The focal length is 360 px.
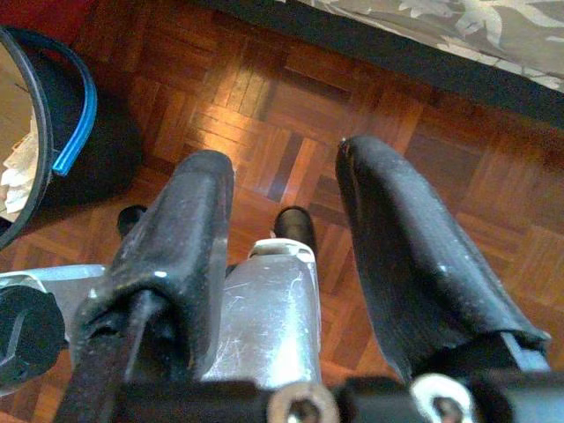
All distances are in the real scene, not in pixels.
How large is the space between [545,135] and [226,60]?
58.1 centimetres

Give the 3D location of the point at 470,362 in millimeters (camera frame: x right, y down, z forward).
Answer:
(36, 29, 64)

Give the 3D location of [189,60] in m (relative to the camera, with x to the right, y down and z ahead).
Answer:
(-0.163, -0.275, 0.647)

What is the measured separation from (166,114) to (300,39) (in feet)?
0.928

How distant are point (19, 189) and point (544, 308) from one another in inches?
35.84

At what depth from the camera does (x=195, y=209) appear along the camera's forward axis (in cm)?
6.4

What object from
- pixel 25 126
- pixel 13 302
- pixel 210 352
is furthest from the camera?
pixel 25 126

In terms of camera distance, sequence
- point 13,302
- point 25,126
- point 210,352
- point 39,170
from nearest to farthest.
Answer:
1. point 210,352
2. point 13,302
3. point 39,170
4. point 25,126

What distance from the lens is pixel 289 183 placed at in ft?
2.149

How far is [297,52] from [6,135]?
489mm

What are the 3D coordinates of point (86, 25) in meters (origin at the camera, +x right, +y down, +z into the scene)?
(-0.361, -0.346, 0.660)

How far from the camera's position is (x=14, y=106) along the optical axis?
51.2cm

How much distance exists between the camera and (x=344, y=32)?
52.0 centimetres

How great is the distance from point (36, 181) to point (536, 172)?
2.486 feet

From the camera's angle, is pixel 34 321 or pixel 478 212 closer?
pixel 34 321

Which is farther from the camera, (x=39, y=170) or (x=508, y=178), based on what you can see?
(x=508, y=178)

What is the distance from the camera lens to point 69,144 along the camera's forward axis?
0.386 meters

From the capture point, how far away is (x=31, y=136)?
20.80 inches

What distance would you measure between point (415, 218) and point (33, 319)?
1.172 ft

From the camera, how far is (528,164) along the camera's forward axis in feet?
2.011

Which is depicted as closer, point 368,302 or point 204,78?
point 368,302

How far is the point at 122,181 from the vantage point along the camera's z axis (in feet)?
2.079

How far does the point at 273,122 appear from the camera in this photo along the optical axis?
0.643 meters
